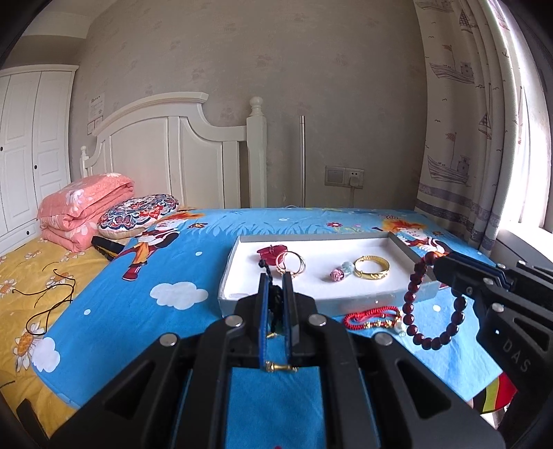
Operator: Depth to point (174,160), please. Tell me briefly.
Robot: Point (174,160) appears at a camera distance of 38.7 inches.
Operator: Of the two, point (162,298) and point (208,260), which is closest to the camera? Tell me briefly.
Robot: Weighing point (162,298) against point (208,260) for camera distance, the nearer is point (162,298).
Operator: Tell me how far into the scene point (354,222) sits, measured from the camera. Tell me briefly.
Robot: The depth of point (354,222) is 20.7 inches.
